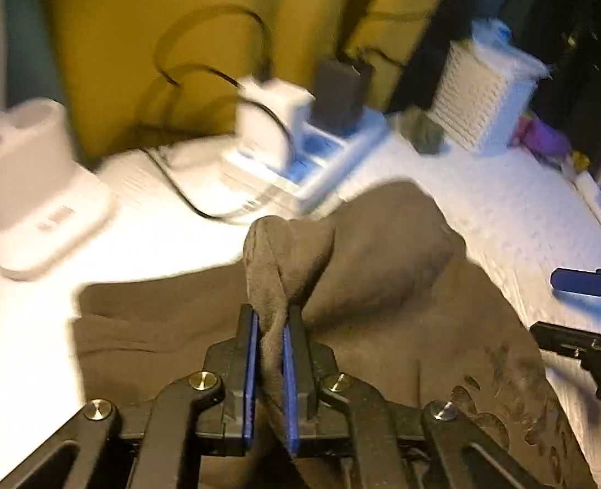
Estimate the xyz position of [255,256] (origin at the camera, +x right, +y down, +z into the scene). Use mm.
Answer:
(-19, 5, 145)

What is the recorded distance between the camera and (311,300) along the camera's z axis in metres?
0.145

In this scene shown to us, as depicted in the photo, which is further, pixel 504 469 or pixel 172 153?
pixel 172 153

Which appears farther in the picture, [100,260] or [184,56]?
[184,56]

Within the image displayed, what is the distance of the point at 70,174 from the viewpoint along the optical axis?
0.676 feet

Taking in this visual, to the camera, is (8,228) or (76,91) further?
(76,91)

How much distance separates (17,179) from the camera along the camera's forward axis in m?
0.160

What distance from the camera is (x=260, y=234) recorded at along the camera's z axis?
156 millimetres

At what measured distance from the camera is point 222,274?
0.198m

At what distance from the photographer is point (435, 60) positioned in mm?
357

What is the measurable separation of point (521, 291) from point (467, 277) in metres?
0.092

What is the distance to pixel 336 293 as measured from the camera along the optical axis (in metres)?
0.150

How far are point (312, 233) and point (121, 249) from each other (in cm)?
12.7

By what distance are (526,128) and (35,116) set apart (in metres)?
0.568

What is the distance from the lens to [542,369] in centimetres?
16.4

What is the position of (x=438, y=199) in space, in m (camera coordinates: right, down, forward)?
(0.131, -0.041, 0.300)

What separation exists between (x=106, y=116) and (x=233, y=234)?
0.146m

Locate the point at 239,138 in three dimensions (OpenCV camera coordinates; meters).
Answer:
(-0.045, -0.079, 0.240)

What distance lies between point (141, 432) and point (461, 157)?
1.336 ft

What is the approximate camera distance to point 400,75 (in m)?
0.356

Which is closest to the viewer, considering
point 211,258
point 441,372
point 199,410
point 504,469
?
point 504,469

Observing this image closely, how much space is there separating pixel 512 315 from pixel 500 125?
0.908 feet

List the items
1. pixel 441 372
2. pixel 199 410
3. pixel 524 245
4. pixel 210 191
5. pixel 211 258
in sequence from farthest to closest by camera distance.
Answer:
1. pixel 524 245
2. pixel 210 191
3. pixel 211 258
4. pixel 441 372
5. pixel 199 410
